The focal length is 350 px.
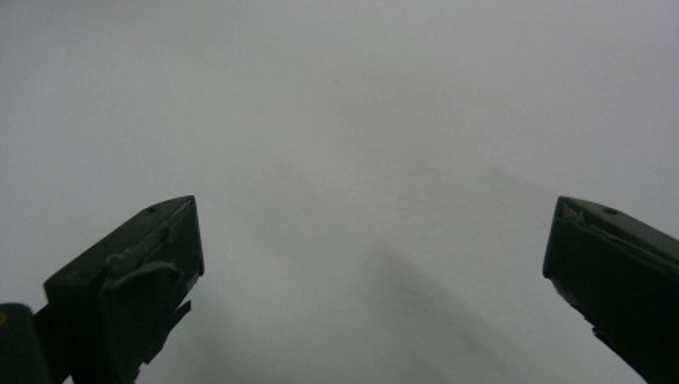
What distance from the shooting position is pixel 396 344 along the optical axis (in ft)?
0.463

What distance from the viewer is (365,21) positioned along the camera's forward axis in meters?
0.214

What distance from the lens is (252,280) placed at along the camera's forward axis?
0.155m

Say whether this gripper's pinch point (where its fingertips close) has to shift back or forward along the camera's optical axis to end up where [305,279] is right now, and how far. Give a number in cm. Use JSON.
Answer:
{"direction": "forward", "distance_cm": 4.1}

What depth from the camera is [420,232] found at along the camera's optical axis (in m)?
0.159

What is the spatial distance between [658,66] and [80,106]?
1.063 ft

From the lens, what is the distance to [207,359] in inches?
5.62

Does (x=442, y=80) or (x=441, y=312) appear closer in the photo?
(x=441, y=312)

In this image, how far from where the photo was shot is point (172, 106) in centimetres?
19.6

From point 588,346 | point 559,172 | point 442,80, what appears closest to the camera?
point 588,346

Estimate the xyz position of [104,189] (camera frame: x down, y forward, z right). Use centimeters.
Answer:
(-0.1, 17.7, -12.0)

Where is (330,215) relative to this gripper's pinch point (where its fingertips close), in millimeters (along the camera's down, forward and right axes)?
(5, 53, -13)

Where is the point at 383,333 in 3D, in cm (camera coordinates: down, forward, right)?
(5.9, 14.3, 1.8)

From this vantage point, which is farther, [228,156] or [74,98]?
[74,98]

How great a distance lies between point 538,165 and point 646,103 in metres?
0.071

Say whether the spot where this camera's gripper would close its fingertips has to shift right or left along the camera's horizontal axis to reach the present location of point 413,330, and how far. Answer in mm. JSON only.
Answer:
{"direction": "right", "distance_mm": 22}

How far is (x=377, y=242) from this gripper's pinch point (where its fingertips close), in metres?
0.050

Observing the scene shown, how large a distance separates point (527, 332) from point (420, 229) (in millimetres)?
59

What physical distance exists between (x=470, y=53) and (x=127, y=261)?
20.0cm

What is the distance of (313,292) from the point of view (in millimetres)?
151

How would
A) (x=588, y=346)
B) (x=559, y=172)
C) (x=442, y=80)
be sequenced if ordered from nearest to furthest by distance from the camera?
(x=588, y=346) < (x=559, y=172) < (x=442, y=80)

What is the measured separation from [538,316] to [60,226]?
224mm

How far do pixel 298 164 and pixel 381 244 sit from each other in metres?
0.058

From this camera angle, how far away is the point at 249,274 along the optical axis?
0.156 m

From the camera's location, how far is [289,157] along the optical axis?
178mm

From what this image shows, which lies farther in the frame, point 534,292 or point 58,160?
point 58,160

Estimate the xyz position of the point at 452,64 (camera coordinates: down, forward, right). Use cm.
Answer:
(-7.2, 19.7, 6.4)
